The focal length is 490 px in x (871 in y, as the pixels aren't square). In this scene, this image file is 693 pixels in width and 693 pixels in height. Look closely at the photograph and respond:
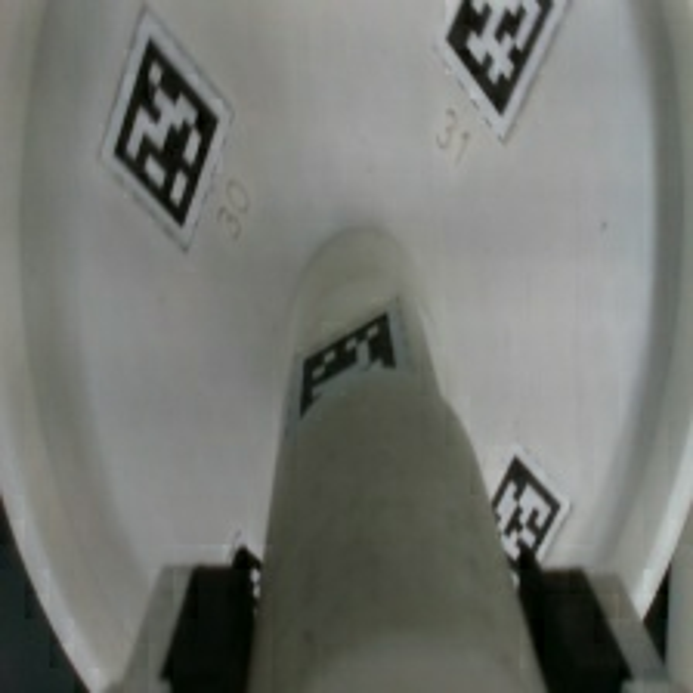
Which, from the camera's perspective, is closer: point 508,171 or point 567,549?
point 508,171

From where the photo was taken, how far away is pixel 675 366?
0.141 m

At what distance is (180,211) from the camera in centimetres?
12.8

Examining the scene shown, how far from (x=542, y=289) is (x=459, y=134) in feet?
0.116

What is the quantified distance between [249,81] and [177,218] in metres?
0.028

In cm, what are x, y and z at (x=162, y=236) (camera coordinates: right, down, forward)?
(-5.0, -1.5, 12.9)

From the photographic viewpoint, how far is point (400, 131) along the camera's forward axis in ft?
0.413

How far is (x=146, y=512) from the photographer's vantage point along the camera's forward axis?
0.477ft

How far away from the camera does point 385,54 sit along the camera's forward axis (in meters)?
0.122

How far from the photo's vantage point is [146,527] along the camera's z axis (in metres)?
0.146

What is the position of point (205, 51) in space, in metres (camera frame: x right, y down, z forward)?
(-0.036, -0.040, 0.119)

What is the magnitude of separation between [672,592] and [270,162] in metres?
0.151

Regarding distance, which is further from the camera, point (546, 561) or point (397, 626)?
point (546, 561)

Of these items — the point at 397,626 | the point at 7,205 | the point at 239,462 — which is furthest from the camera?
the point at 239,462

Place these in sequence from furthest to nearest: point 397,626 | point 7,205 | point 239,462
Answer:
point 239,462 > point 7,205 > point 397,626

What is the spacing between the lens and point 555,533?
155 mm

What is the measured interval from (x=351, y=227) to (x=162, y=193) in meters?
0.049

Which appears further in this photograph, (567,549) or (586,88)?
(567,549)

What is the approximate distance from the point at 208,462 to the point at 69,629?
48 mm

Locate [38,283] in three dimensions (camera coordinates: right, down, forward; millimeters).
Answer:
(-82, -9, 128)

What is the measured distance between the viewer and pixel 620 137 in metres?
0.129

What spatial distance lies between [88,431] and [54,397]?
0.033 feet

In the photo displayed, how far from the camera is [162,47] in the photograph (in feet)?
0.390
